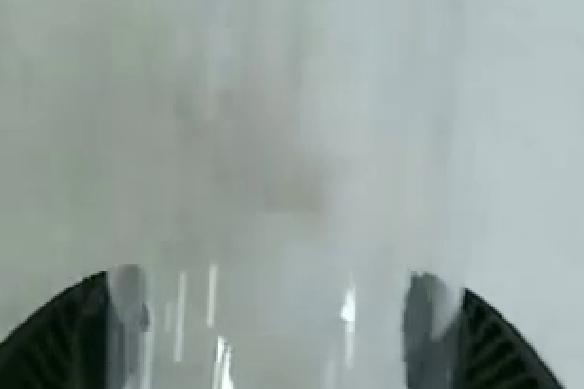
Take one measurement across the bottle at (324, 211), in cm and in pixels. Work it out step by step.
Physical size ≈ 6.2 cm
Edge pixels: (107, 203), (456, 216)
Size in the image = √((456 − 107)² + (216 − 203)²) = 349 px
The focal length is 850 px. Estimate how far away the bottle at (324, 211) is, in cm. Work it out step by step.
Distance = focal length × physical size / size in the image = 850 × 6.2 / 349 = 15.1 cm
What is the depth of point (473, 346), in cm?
11.5
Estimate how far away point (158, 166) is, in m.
0.149
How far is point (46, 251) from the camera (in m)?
0.155
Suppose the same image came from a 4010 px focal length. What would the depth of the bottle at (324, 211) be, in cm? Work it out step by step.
Distance = focal length × physical size / size in the image = 4010 × 6.2 / 349 = 71.2 cm
